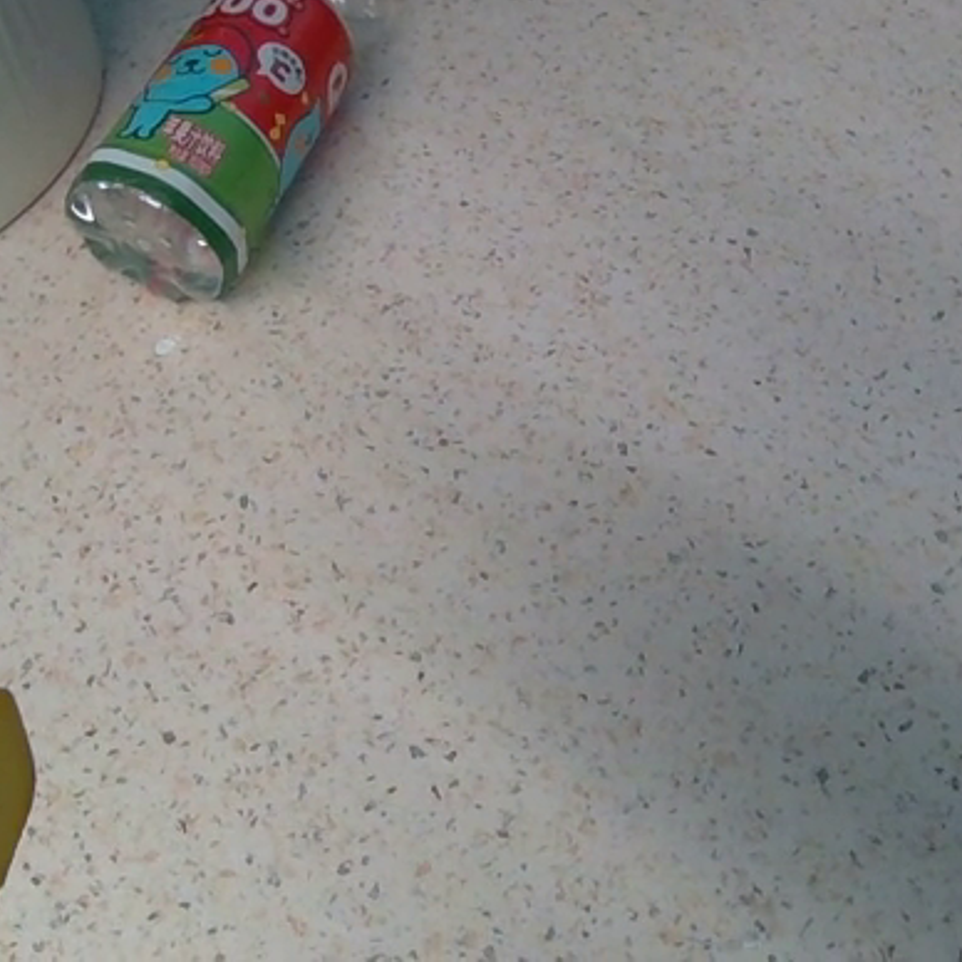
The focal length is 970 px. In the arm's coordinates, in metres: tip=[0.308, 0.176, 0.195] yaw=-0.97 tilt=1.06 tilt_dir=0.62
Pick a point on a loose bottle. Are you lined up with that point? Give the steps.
Loose bottle: at (229, 110)
Spot straight below the gripper: (525, 925)
Gap right in the image ≈ -0.095 m
Gap up in the image ≈ 0.238 m
Image right, in the arm's axes = (cos(yaw), sin(yaw)) = (cos(-0.97), sin(-0.97)) = (0.565, -0.825)
Image up, in the arm's axes = (-sin(yaw), cos(yaw)) = (0.825, 0.565)
Move = gap right × image right + gap up × image up = -0.095 × (0.565, -0.825) + 0.238 × (0.825, 0.565) = (0.143, 0.213) m
New position = tip + move = (0.308, 0.176) + (0.143, 0.213) = (0.451, 0.389) m
Distance to move = √(0.143² + 0.213²) = 0.257 m
Lined up (within 0.02 m)? 0.257 ≥ 0.02, so no
